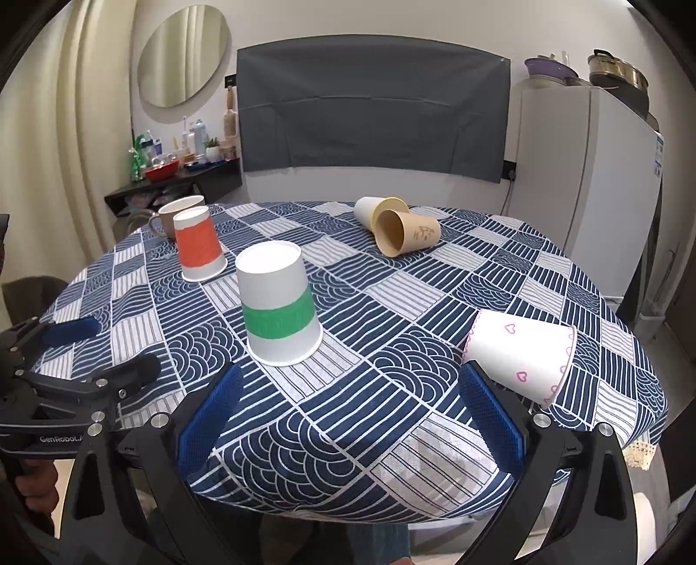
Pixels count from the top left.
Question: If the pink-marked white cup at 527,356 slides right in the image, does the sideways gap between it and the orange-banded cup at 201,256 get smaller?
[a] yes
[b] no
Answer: b

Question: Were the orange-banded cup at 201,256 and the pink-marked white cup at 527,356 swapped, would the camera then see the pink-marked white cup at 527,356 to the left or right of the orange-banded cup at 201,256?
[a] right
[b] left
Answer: b

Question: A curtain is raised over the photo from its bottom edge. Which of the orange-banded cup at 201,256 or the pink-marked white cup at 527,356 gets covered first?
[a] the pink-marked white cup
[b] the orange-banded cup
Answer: a

